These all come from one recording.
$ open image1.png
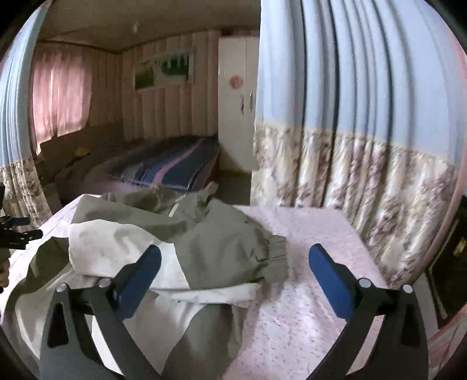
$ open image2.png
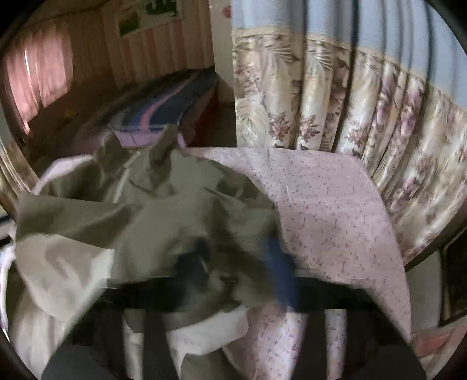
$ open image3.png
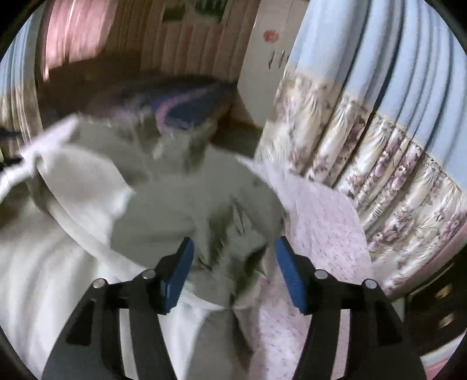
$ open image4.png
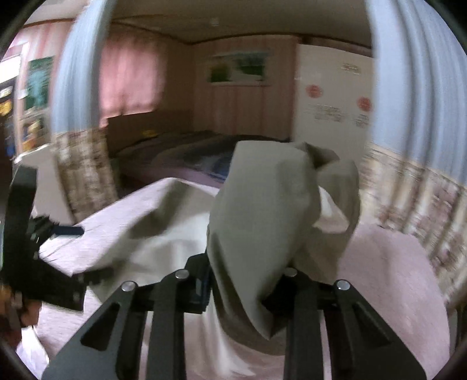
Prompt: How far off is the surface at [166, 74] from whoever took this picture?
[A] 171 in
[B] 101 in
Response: B

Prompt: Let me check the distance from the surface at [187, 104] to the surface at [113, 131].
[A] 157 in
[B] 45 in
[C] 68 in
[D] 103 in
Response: C

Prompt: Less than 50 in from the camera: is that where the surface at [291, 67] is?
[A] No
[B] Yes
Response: A

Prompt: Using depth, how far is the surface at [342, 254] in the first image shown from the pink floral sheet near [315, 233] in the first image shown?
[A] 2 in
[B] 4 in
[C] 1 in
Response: B

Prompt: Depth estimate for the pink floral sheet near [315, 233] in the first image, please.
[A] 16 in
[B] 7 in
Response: A

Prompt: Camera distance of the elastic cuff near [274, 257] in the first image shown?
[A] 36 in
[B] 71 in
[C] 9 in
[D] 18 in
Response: C

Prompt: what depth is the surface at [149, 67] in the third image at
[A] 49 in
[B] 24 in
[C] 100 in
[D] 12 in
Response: C

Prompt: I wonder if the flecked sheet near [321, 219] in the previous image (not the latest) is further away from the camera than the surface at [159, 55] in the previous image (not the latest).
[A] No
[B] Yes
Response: A

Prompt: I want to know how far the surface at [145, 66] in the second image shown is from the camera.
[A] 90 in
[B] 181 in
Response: A

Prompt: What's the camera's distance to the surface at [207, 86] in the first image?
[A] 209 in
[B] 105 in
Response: B

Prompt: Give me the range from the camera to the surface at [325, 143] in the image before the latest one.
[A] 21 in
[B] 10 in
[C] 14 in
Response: C

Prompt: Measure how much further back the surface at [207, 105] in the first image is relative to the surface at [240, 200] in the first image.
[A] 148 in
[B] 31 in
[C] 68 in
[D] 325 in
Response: B

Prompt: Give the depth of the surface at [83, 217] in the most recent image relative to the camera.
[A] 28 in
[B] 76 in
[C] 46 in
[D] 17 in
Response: C

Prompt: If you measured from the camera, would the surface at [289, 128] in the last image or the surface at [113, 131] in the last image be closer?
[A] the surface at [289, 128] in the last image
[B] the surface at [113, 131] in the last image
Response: B

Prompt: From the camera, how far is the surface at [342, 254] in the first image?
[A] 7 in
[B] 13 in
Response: B

